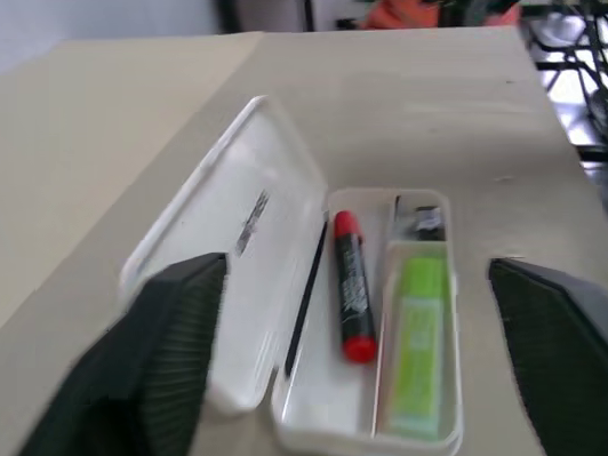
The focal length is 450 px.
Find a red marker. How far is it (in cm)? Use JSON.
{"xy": [353, 287], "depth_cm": 24.7}
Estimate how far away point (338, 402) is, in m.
0.216
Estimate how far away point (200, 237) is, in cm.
19.4
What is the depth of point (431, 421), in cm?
18.7
